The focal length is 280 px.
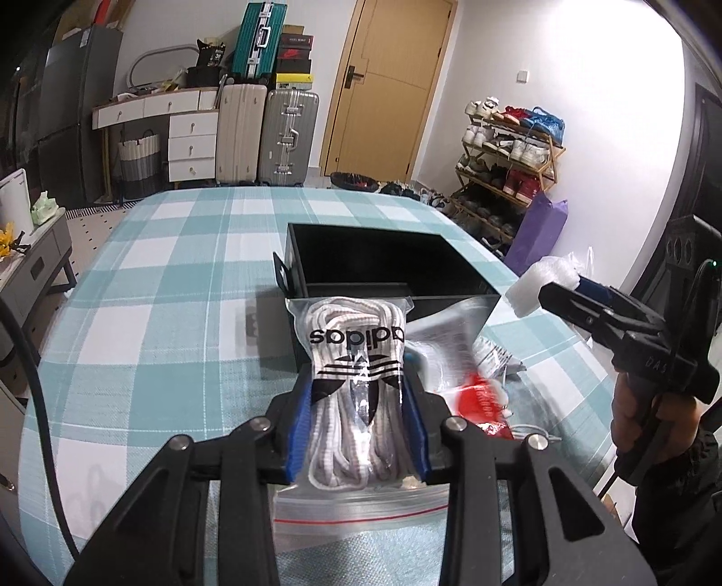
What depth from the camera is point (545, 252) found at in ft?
4.278

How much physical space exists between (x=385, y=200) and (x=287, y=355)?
1.654ft

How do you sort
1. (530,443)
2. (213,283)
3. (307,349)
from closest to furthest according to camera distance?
1. (530,443)
2. (307,349)
3. (213,283)

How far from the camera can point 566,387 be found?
25.4 cm

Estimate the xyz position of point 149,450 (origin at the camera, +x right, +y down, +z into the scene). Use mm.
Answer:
(-139, 100, 123)

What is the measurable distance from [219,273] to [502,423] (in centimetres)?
30.5

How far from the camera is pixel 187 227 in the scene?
352 mm

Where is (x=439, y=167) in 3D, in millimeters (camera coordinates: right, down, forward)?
(728, -1202, 2247)

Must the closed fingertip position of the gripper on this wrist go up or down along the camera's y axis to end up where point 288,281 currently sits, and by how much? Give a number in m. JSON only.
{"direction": "up", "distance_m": 0.050}

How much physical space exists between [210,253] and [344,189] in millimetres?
1043

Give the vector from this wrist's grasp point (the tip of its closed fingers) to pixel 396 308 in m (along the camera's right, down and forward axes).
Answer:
(0.019, -0.031, 0.010)

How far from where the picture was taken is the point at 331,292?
29.6 centimetres

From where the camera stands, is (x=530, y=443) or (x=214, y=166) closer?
(x=530, y=443)

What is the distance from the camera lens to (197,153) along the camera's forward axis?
1416 millimetres

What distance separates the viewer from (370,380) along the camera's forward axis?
0.363ft

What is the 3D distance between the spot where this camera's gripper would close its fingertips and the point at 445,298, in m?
0.106

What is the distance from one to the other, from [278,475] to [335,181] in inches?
53.72

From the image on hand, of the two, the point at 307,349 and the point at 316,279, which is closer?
the point at 307,349

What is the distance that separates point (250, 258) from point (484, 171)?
5.612 feet

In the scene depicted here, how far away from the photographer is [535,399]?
0.234 metres

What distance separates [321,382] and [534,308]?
0.146 m

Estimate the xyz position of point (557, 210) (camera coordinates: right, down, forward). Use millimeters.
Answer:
(1033, -467, 1118)

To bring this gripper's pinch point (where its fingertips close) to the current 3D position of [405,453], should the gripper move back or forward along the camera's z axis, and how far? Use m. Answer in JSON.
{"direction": "back", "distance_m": 0.034}

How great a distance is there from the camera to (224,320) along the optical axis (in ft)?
0.771

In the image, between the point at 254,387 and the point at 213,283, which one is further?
the point at 213,283

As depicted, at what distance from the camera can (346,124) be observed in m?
2.051

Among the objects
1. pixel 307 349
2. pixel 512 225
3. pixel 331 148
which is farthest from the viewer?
pixel 331 148
